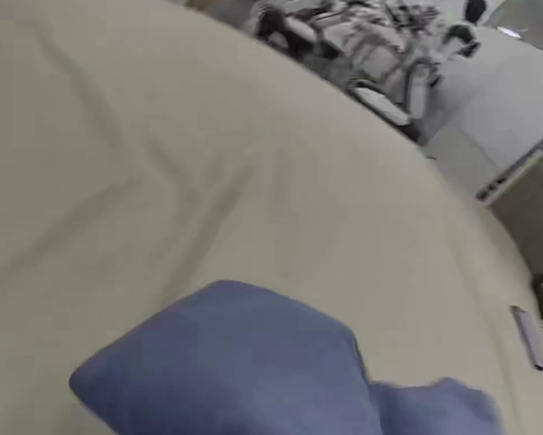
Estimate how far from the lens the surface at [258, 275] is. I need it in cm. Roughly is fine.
25 centimeters from the camera.

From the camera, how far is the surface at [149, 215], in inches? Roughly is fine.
Roughly 9 inches.

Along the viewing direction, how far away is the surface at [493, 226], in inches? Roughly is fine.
The camera is 40 inches from the surface at [493, 226].

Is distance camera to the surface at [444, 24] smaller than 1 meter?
no

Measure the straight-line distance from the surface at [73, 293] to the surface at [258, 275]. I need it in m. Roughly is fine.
Close to 0.14 meters.

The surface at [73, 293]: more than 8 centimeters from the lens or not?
yes

